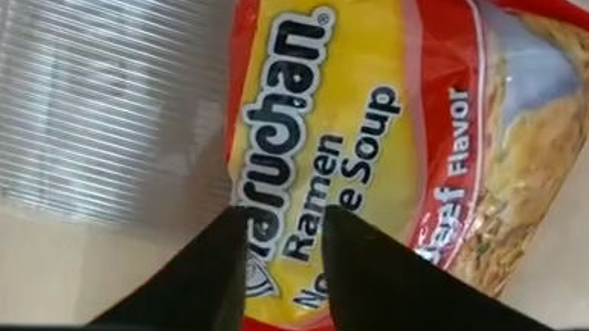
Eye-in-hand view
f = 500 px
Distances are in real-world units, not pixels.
Give me the direct distance from the spot at pixel [501, 284] to the spot at pixel [69, 249]. No need to be exact.
About 6 inches.

How far into the scene is the spot at pixel [119, 92], counting from the camera? No need to be exact.
About 6 inches.

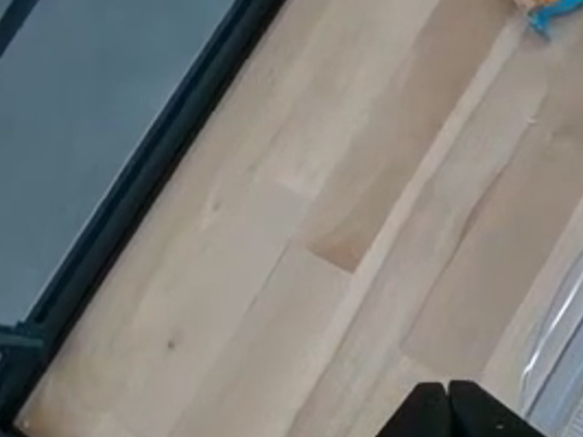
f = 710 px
Give me the direct distance from the spot at pixel [536, 232] to the spot at pixel [483, 171]. No need to be exact.
About 2 inches.

How far into the scene is the spot at pixel [411, 180], counting from the camera? No need to be exact.
About 17 inches.

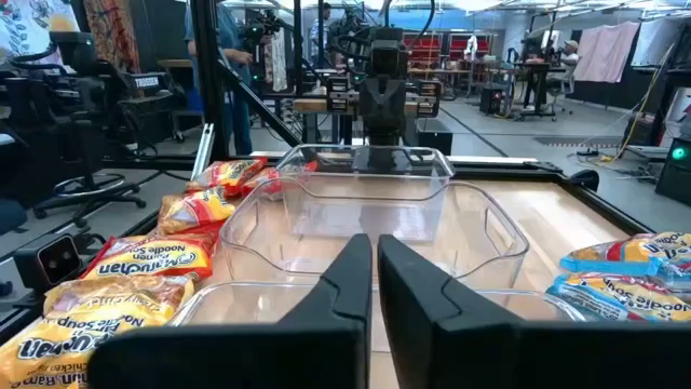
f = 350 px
Give me the direct distance from the spot at pixel [566, 370] to the spot at pixel [655, 318]. No need to be exact.
About 13 inches.

How far into the scene is the spot at pixel [295, 278], counting from the camera? No need to be exact.
About 16 inches.

